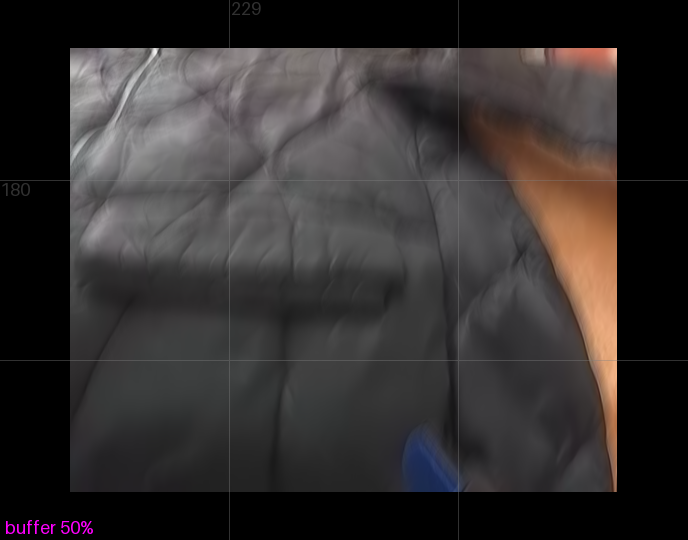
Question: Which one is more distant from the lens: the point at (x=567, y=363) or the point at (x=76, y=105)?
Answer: point at (x=76, y=105)

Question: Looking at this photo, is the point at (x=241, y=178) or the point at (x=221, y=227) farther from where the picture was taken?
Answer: point at (x=241, y=178)

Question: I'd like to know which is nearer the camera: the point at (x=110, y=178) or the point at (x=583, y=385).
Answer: point at (x=583, y=385)

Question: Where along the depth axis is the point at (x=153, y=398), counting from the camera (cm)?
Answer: 14.3

